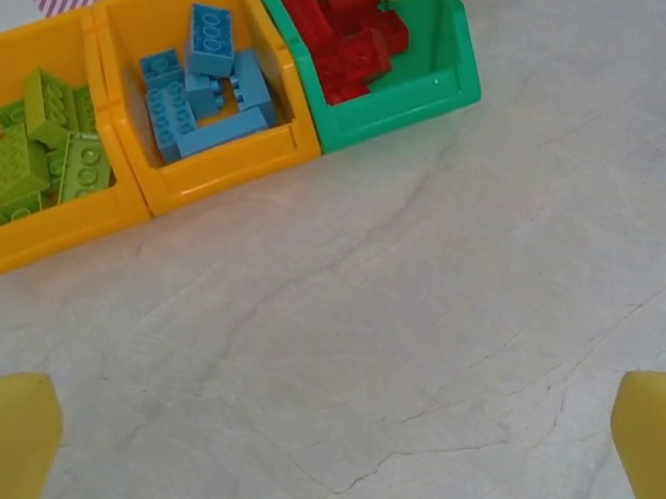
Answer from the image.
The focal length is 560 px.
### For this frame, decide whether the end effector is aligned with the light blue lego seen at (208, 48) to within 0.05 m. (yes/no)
no

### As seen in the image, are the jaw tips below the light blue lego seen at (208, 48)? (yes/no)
Yes.

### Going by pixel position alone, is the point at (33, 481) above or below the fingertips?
The point at (33, 481) appears below the fingertips in the picture.

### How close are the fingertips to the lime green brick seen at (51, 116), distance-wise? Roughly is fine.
Roughly 0.39 m.

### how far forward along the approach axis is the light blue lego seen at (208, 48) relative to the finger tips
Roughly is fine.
About 0.35 m along the axis.

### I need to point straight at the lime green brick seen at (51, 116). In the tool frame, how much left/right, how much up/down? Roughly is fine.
Go 0.21 m to the left and 0.06 m down.

